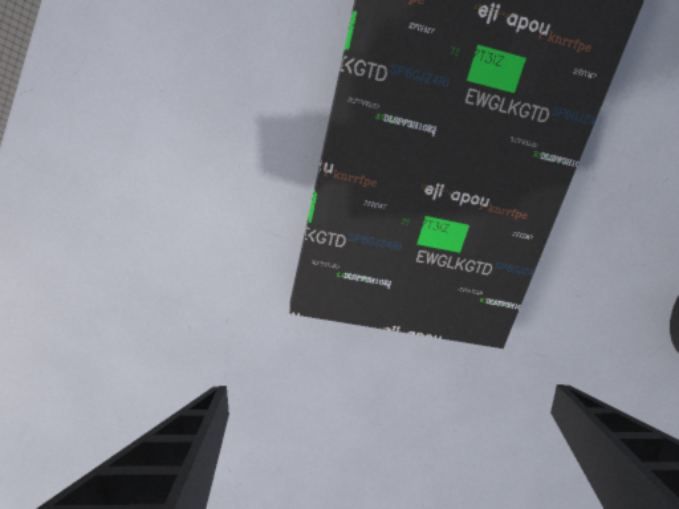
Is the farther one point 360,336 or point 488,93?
point 360,336

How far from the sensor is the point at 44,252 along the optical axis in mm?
230

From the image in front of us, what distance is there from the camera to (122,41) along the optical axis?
200 mm

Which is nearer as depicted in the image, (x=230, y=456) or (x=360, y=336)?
(x=360, y=336)

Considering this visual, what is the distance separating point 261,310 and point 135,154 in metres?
0.103

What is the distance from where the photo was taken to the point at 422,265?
23.7cm

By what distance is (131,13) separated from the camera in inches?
7.74

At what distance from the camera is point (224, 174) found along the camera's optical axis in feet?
0.736

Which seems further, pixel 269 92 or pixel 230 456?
pixel 230 456

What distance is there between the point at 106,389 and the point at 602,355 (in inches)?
11.90

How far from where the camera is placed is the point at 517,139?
0.218 metres

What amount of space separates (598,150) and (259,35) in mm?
181

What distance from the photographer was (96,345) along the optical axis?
25.1cm

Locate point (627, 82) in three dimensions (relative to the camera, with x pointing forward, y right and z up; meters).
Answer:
(0.226, 0.144, 0.086)

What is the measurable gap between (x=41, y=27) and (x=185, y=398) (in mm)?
202

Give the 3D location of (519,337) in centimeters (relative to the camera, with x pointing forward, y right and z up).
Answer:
(27.4, 10.9, -5.0)

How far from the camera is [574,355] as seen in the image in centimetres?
28.2
